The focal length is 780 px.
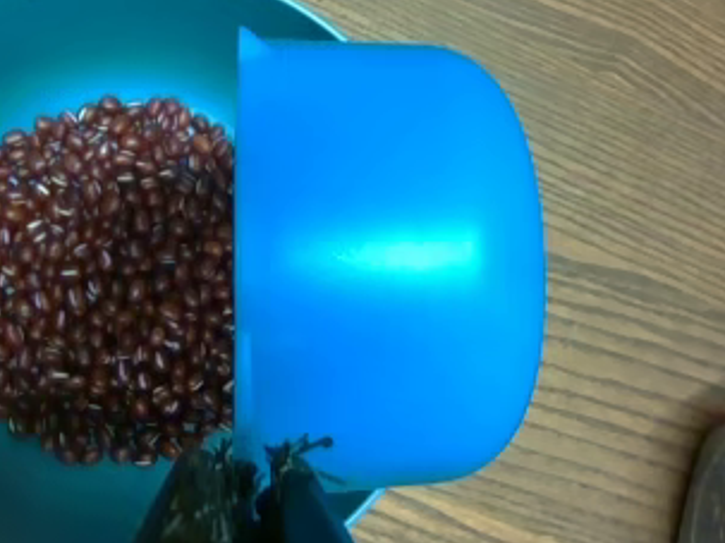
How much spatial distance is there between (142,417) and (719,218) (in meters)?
0.272

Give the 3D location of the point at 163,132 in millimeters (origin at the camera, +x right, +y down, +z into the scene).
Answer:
(-65, -46, 247)

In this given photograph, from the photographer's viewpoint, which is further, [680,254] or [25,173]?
[680,254]

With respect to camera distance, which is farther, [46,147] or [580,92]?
[580,92]

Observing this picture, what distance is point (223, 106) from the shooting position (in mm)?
254

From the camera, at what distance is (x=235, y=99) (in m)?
0.251

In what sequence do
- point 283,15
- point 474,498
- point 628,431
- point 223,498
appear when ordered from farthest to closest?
point 628,431, point 474,498, point 283,15, point 223,498

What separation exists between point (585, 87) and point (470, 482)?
0.582 feet

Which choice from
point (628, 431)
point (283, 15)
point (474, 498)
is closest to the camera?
point (283, 15)

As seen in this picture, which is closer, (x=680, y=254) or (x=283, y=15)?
(x=283, y=15)

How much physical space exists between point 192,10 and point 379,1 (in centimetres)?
13.2

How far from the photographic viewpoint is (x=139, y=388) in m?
0.240

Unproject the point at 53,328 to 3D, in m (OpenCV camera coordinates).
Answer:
(-0.095, 0.018, 0.231)

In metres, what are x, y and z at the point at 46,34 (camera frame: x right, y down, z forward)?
(-0.090, -0.068, 0.208)

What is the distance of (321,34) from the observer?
0.209m

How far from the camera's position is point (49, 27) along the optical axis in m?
0.205

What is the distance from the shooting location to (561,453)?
0.341m

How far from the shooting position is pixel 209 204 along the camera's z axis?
24.8 cm

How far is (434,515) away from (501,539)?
3.1 cm

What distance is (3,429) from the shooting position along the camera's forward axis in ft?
0.742

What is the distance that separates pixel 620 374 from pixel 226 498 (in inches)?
11.84

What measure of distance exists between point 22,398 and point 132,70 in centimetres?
10.8

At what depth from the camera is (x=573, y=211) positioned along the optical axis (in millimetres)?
348
